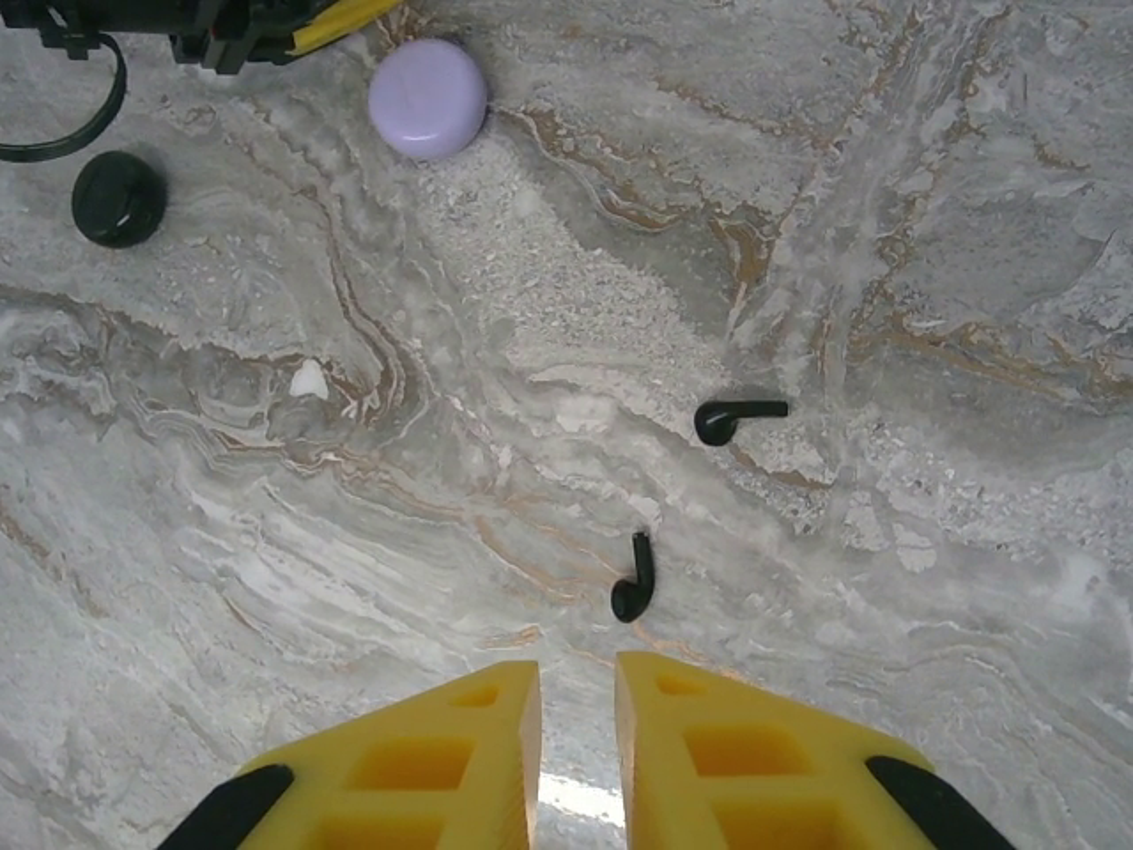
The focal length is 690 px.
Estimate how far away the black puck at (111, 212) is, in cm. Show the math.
Physical size ≈ 4.8 cm
Edges: (97, 243), (139, 158)
Size in pixels = √((139 − 97)² + (243 − 158)²) = 95 px
Depth = focal length × physical size / size in pixels = 690 × 4.8 / 95 = 34.9 cm
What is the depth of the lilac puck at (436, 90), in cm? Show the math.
Physical size ≈ 5.0 cm
Edges: (386, 142), (471, 56)
Size in pixels = √((471 − 386)² + (142 − 56)²) = 121 px
Depth = focal length × physical size / size in pixels = 690 × 5.0 / 121 = 28.5 cm
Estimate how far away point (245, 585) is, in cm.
31.7
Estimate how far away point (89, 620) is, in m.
0.347
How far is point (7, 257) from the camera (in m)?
0.394
